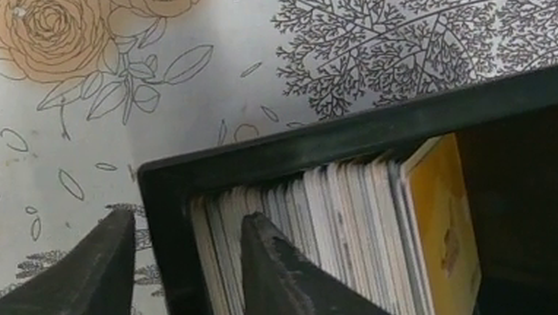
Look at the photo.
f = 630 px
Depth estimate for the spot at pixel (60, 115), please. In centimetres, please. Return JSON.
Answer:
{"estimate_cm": 20.9}
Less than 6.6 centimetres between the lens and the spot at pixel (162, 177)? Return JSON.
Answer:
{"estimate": false}
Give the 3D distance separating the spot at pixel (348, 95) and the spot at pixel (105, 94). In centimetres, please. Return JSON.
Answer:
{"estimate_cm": 8.6}
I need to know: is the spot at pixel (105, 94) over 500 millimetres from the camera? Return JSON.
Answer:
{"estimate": false}
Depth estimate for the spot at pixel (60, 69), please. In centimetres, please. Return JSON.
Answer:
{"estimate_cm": 20.8}
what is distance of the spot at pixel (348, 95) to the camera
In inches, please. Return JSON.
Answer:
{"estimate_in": 9.1}
